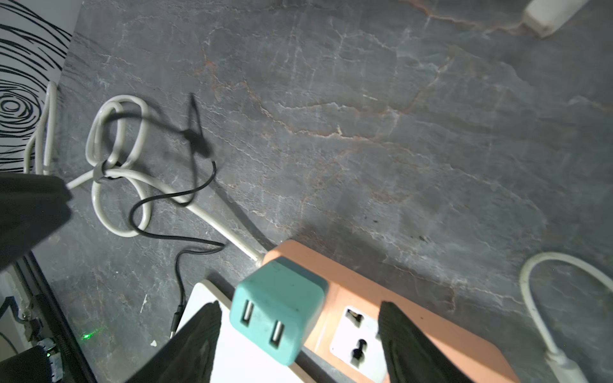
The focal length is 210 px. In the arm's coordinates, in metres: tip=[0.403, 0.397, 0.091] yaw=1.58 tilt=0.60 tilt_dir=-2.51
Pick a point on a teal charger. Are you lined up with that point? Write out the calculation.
Teal charger: pixel (279, 297)
Going straight down, the gripper lands at: (326, 279)
Gap right in the image: about -0.017 m
Gap up in the image: about -0.001 m
Image right, in the arm's axes = (cos(yaw), sin(yaw)) = (cos(1.58), sin(1.58)) = (-0.009, 1.000)
Image up, in the arm's axes = (-sin(yaw), cos(yaw)) = (-1.000, -0.009)
Move = gap right * image right + gap up * image up = -0.017 * (-0.009, 1.000) + (-0.001) * (-1.000, -0.009) = (0.001, -0.017) m
New position = tip + move = (0.403, 0.397) + (0.001, -0.017) = (0.404, 0.380) m
Distance to move = sqrt(0.001^2 + (-0.017)^2) = 0.017 m
Lined up (within 0.02 m)? 0.017 < 0.02, so yes
